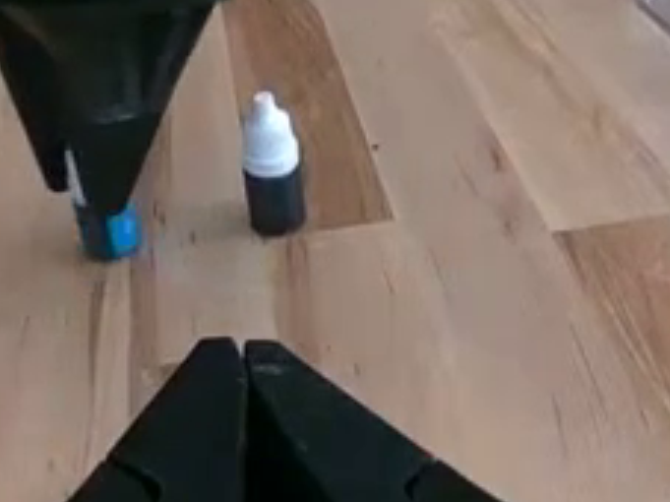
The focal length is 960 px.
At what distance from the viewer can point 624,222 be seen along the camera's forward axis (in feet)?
1.04

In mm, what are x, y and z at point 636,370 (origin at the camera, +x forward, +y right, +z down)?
(271, 76, 31)

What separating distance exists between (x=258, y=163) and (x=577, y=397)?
114 mm

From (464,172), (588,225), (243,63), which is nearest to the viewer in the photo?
(588,225)

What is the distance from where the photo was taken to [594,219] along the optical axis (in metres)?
0.32

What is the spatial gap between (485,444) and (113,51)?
14.2 centimetres

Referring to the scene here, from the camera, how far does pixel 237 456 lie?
77mm

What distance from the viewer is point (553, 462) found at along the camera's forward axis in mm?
250

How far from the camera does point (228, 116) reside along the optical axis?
38.2 cm

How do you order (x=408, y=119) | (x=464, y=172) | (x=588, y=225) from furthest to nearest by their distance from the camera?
(x=408, y=119)
(x=464, y=172)
(x=588, y=225)

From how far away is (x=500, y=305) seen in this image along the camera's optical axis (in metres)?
0.29

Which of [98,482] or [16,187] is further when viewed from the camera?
[16,187]

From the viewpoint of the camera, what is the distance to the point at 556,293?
294 mm

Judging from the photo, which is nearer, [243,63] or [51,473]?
[51,473]

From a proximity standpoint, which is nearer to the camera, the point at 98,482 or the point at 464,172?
the point at 98,482

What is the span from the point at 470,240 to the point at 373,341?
5.3cm

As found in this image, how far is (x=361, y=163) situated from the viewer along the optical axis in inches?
13.81

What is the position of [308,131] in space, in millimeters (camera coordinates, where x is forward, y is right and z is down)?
(369, -11, -45)

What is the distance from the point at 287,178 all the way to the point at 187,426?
232mm

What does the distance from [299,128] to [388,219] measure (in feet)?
0.21

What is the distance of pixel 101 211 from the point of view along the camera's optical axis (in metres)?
0.29

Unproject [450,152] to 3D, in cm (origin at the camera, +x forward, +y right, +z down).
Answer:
(35.1, 3.8, -3.5)
